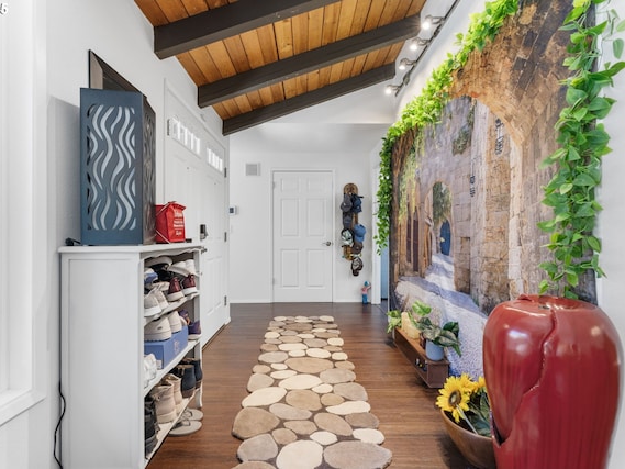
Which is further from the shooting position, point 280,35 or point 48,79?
point 280,35

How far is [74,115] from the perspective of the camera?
149 cm

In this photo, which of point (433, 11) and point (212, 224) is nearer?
point (433, 11)

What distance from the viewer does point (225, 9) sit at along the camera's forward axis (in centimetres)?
212

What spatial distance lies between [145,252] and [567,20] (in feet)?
5.64

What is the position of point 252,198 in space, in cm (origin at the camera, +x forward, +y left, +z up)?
(528, 91, 54)

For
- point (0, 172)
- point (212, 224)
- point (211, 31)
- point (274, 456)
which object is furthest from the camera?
point (212, 224)

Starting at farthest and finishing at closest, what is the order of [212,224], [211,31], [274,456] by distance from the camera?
[212,224], [211,31], [274,456]

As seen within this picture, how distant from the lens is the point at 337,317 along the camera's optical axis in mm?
4343

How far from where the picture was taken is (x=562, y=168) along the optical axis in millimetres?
1171

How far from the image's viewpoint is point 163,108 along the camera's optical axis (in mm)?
2413

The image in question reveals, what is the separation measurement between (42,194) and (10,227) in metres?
0.15

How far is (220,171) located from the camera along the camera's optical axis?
3.84m

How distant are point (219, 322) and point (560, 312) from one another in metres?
3.30

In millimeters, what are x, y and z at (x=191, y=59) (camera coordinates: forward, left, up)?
(2672, 918, 1326)

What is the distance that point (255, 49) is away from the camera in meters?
2.72

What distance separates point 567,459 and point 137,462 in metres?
1.47

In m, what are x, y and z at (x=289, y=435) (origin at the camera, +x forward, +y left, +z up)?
(1.83, 0.12, -1.04)

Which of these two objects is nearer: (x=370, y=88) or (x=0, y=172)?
(x=0, y=172)

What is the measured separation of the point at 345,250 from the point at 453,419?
367 cm

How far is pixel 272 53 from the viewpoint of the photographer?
111 inches

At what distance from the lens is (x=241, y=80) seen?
9.89ft

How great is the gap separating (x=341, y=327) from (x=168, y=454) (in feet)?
7.89
